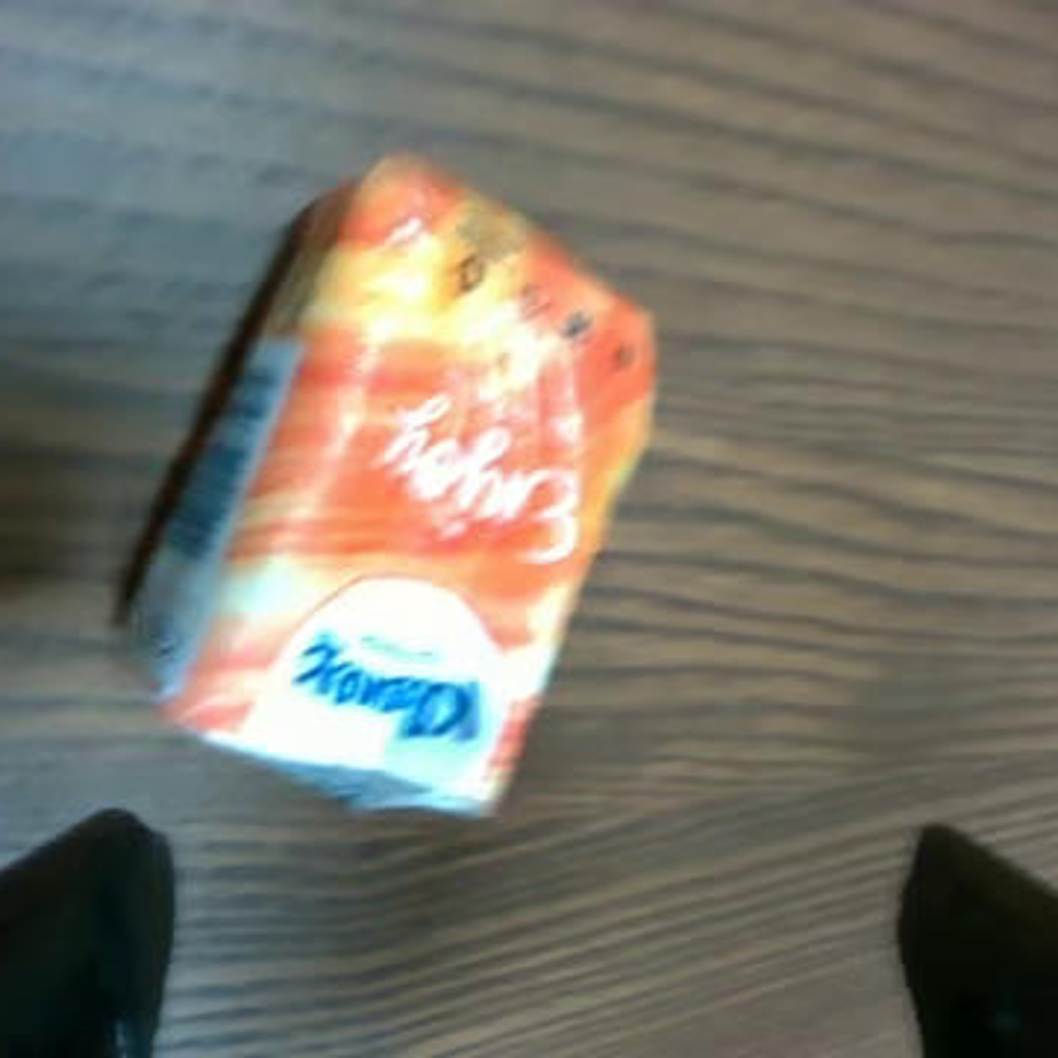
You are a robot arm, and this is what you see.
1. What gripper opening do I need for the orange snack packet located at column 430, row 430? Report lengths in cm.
It's about 5.3 cm across.
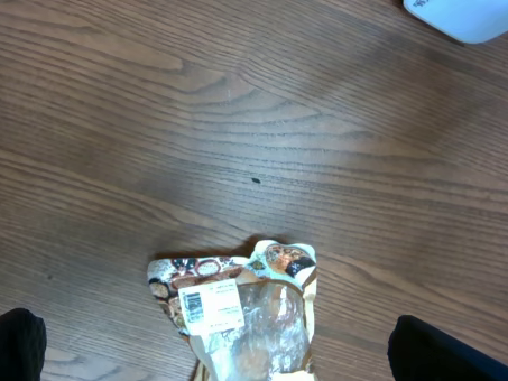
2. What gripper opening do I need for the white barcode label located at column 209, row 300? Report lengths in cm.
It's about 4.8 cm across.
